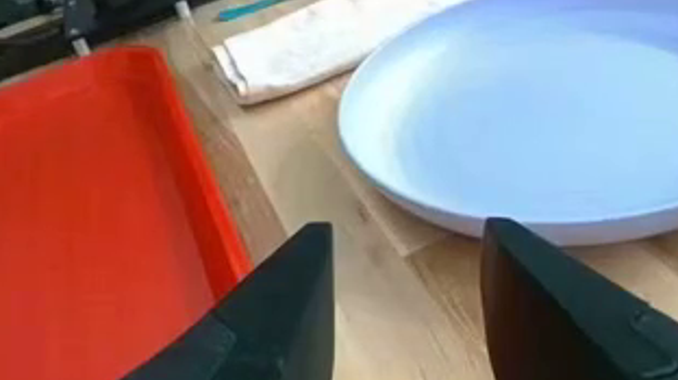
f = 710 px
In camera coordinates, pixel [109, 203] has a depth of 0.44 meters.
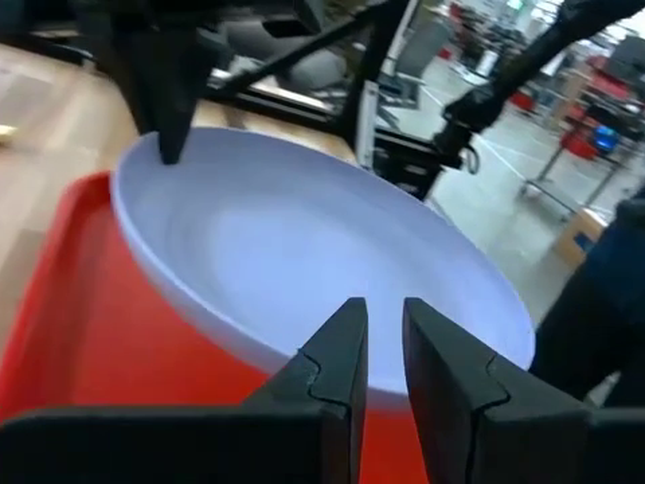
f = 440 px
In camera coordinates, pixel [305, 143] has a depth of 0.73 meters.
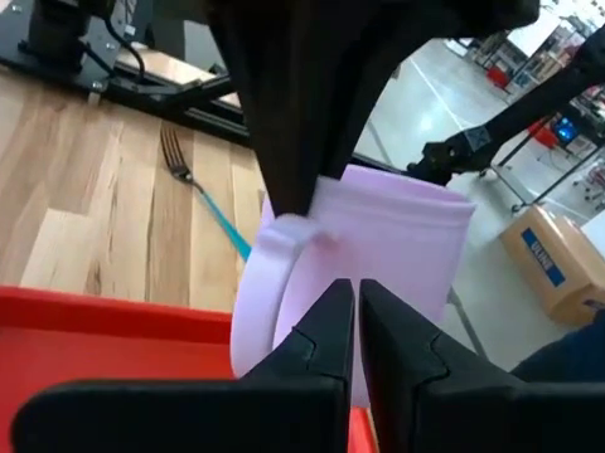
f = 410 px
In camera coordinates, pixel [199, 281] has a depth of 0.41 meters.
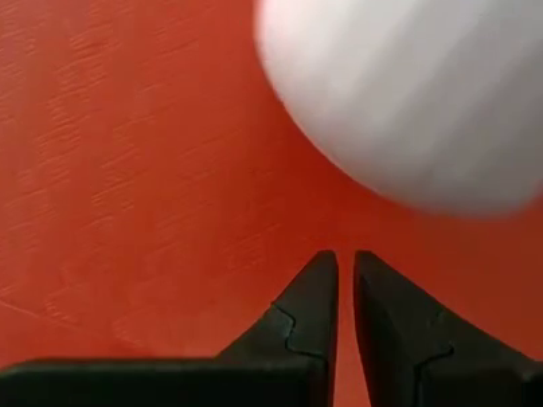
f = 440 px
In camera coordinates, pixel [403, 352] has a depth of 0.06 meters.
